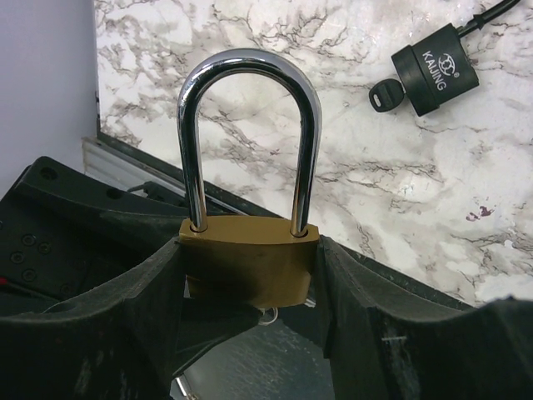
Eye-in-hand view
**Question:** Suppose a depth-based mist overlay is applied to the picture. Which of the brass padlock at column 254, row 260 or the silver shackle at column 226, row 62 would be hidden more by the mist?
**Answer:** the brass padlock

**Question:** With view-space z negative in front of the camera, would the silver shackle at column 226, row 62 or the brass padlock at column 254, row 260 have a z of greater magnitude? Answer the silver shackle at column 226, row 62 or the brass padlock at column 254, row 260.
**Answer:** the brass padlock

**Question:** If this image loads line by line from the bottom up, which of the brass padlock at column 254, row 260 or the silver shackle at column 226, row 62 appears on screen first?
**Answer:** the brass padlock

